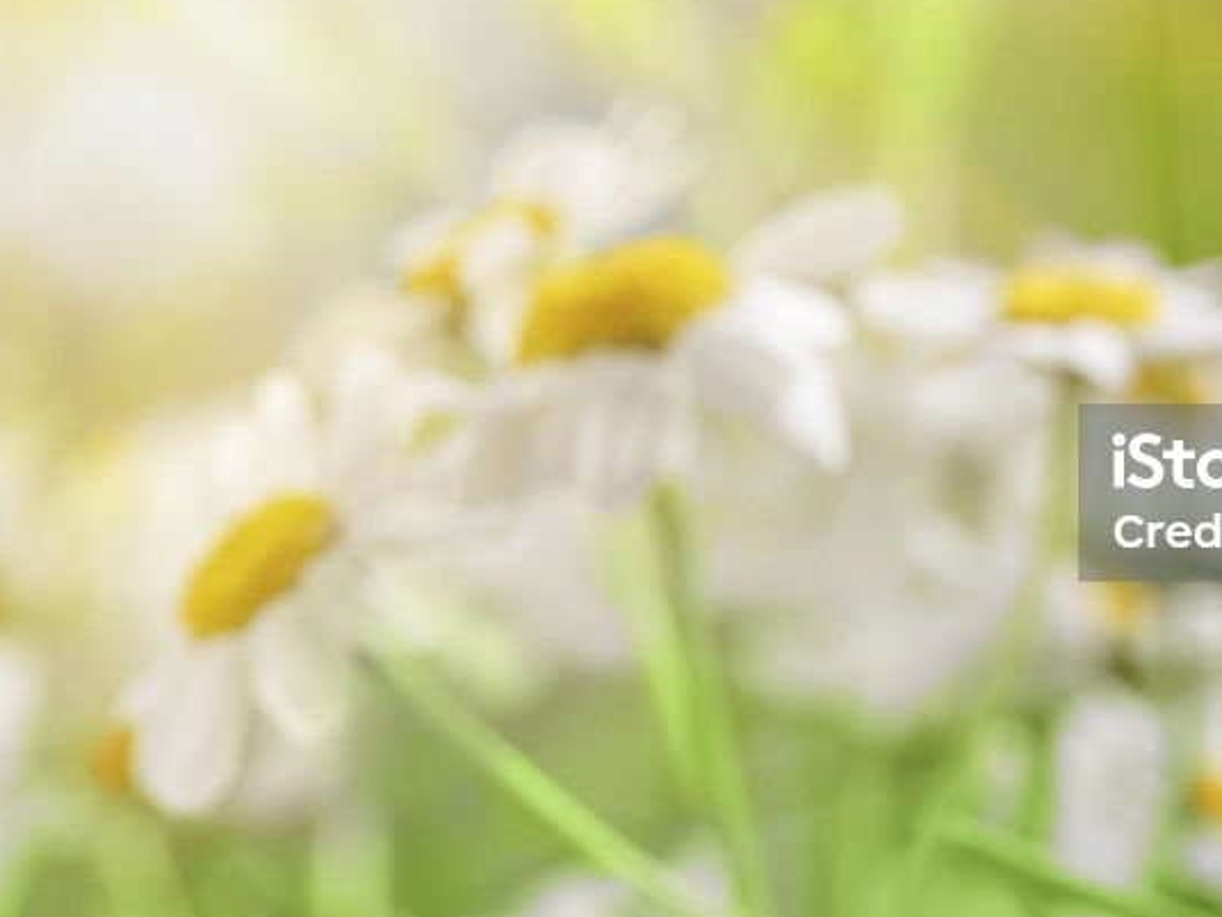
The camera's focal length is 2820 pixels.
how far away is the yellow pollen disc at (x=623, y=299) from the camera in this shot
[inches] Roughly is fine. 7 inches
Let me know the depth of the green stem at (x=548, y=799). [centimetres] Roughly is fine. 17 centimetres
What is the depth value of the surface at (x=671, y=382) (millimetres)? 179 millimetres
